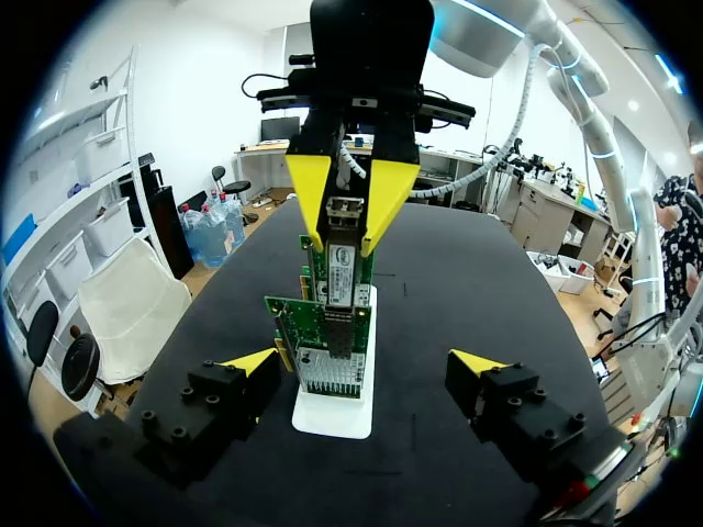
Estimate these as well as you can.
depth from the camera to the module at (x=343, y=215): 102 millimetres.
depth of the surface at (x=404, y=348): 277 millimetres.
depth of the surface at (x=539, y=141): 2023 millimetres.
